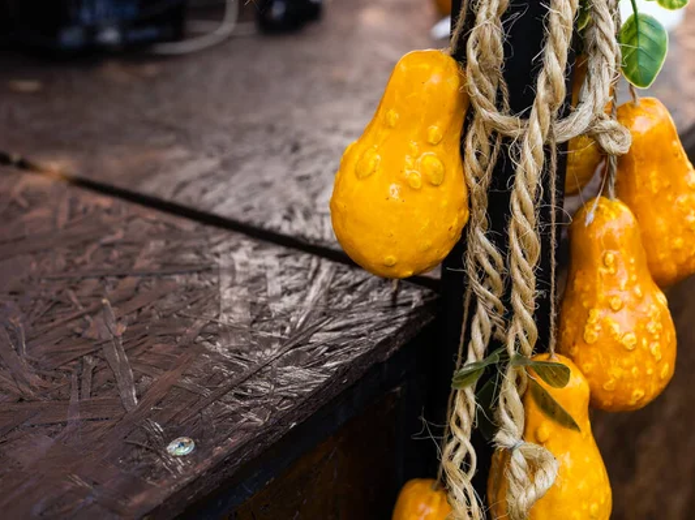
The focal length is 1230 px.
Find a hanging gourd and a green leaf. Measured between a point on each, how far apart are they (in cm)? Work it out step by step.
Hanging gourd: pixel (407, 172), depth ≈ 55.6 cm
Green leaf: pixel (642, 48), depth ≈ 58.5 cm
Difference in the image plane ≈ 12.8 cm
Depth difference = 58.5 - 55.6 = 2.9 cm
Distance = √(difference in the image plane² + depth difference²) = √(12.8² + 2.9²) = 13.1 cm
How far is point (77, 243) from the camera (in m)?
0.77
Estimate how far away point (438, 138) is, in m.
0.56
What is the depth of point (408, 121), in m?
0.56
